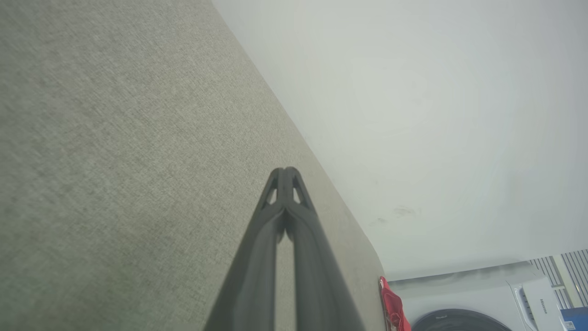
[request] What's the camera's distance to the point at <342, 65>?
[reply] I'd say 58.1 cm.
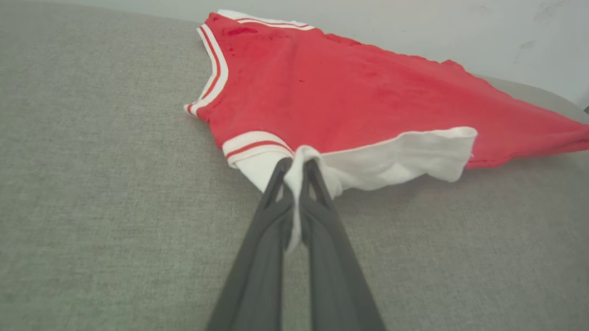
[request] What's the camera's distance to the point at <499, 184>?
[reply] I'd say 25.7 cm.
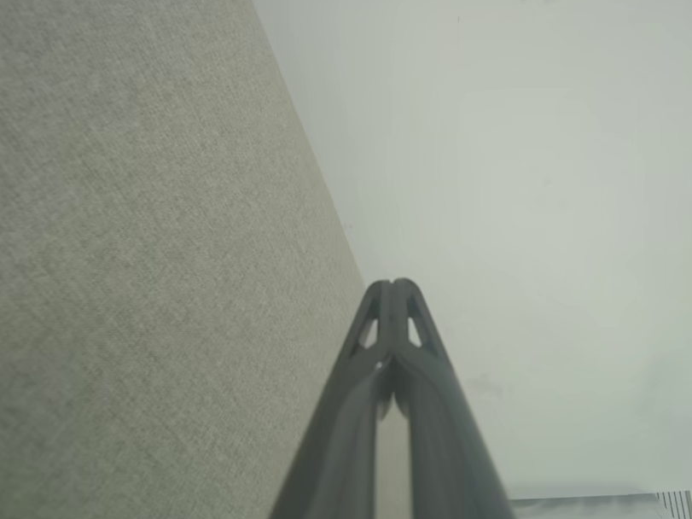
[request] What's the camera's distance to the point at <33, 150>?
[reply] I'd say 15.7 cm.
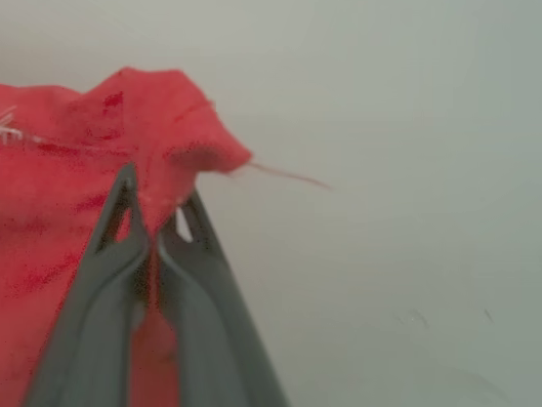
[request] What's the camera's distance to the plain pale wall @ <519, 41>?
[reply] I'd say 24.3 cm.
